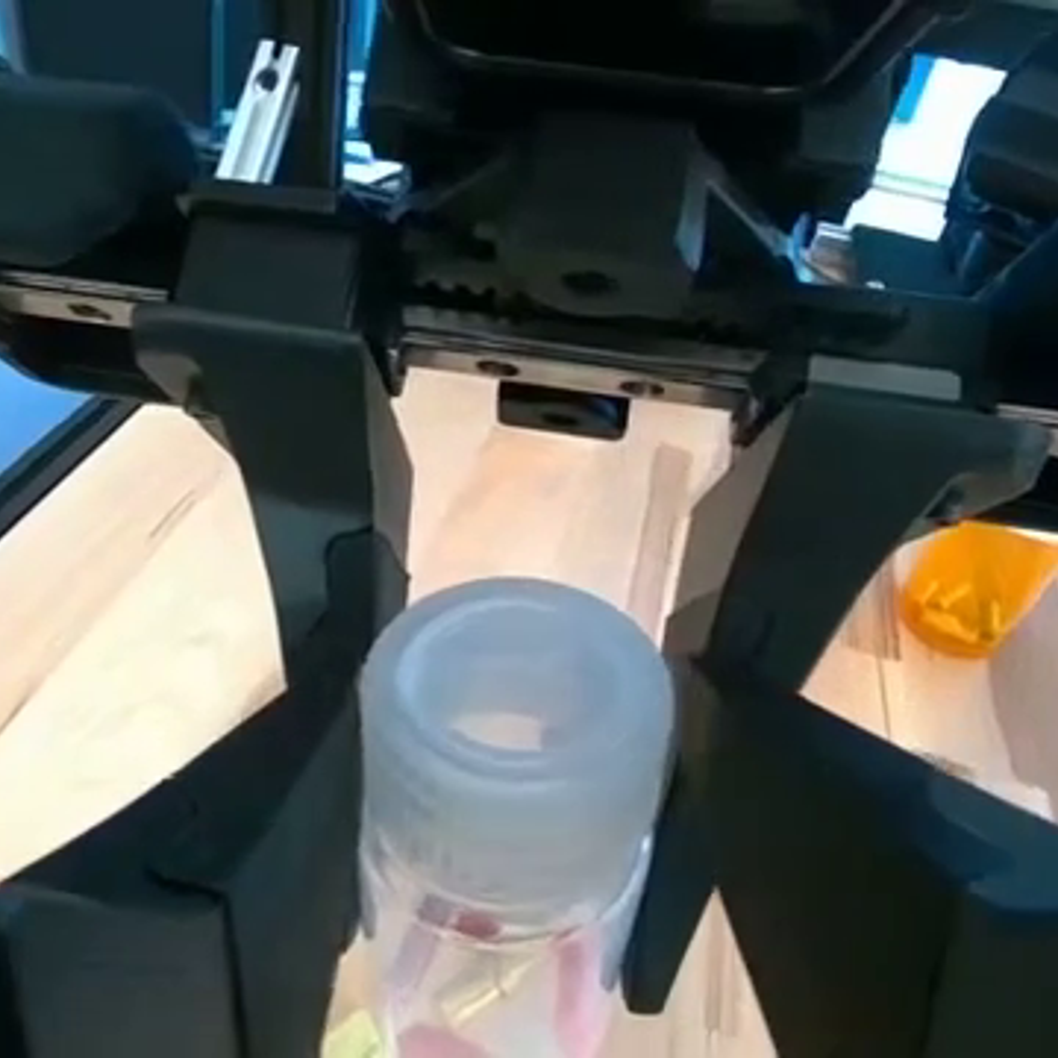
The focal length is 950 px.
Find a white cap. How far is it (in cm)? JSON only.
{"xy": [518, 677], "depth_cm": 10.3}
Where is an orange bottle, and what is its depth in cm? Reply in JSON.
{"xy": [988, 568], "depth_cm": 32.6}
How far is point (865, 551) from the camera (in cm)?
11.8
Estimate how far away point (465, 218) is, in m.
0.118
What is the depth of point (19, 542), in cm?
33.2
